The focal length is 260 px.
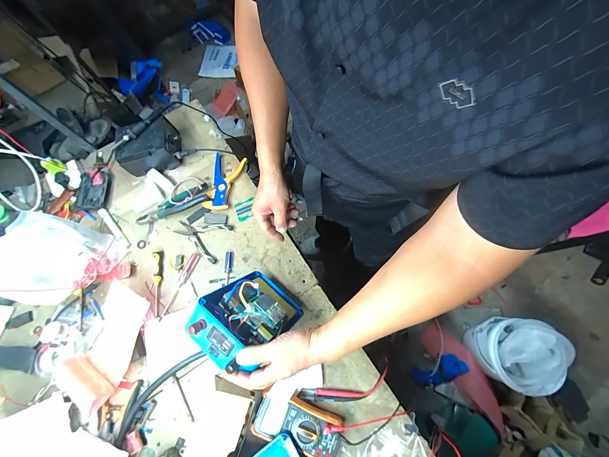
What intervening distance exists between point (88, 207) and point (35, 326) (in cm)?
31.4

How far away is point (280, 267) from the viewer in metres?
0.653

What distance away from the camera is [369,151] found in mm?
298

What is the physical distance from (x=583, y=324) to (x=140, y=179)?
6.455 ft

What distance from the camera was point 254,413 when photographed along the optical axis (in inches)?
20.30

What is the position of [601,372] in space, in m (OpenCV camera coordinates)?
(1.321, 0.641, 1.170)

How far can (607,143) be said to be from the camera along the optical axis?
15.9 cm

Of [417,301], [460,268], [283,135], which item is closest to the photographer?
[460,268]

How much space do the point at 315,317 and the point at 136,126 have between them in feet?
2.128

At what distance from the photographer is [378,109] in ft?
0.881

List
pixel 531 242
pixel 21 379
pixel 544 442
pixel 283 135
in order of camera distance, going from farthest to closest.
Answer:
1. pixel 544 442
2. pixel 21 379
3. pixel 283 135
4. pixel 531 242

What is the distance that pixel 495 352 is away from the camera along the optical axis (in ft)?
3.330

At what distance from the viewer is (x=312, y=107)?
12.47 inches

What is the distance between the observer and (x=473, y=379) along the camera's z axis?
1.124 m

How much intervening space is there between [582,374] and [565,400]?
0.486 ft

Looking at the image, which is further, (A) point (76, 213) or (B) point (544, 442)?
(B) point (544, 442)

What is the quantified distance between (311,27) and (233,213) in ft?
1.667

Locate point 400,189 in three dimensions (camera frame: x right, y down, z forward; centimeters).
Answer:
(11.5, -4.7, 31.4)

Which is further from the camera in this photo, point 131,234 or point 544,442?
point 544,442

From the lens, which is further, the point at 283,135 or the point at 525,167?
the point at 283,135

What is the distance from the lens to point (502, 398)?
1118 millimetres

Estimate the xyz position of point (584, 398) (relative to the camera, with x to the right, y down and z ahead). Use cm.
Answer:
(122.4, 74.3, 115.0)

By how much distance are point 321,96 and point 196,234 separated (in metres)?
0.505
